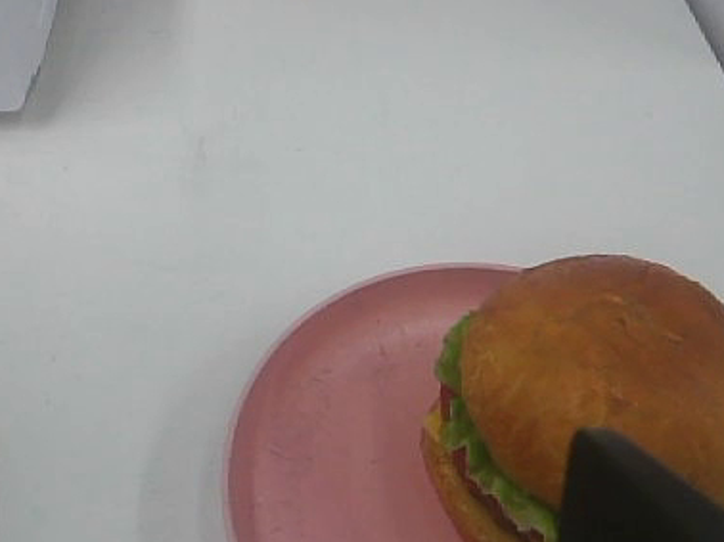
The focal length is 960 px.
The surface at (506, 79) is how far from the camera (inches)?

Approximately 21.7 in.

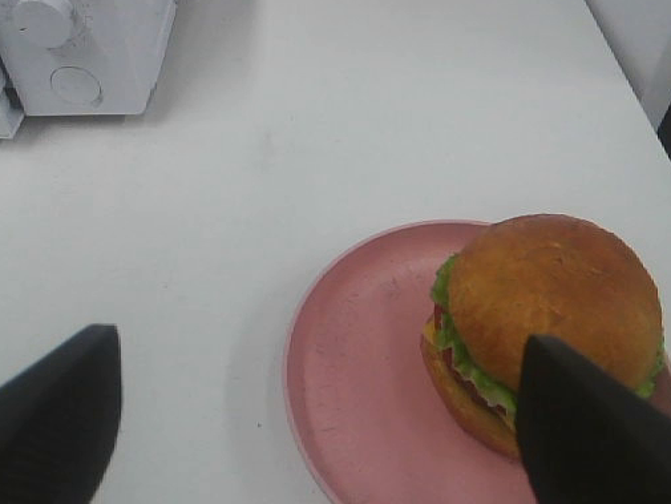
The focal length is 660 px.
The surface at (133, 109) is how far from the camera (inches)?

Approximately 20.0 in.

